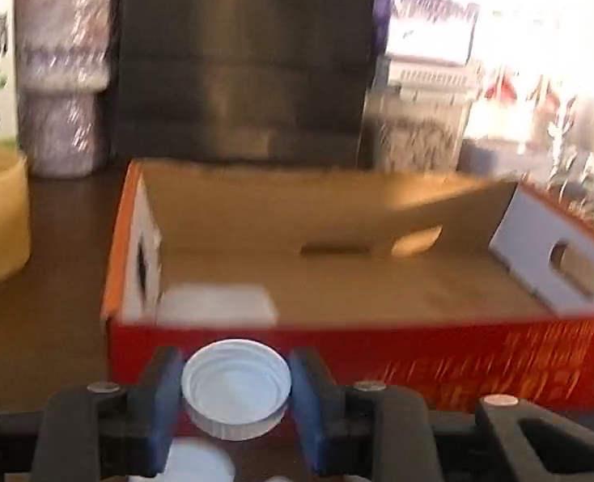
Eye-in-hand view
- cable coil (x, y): Not in view.
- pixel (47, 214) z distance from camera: 51 cm.
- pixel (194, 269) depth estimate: 44 cm.
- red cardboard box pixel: (372, 353)
